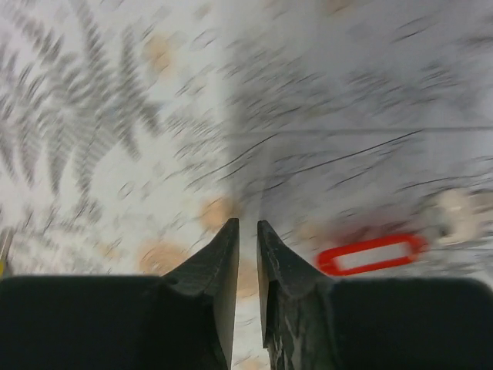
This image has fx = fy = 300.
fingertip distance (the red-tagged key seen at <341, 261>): 4.8 cm.
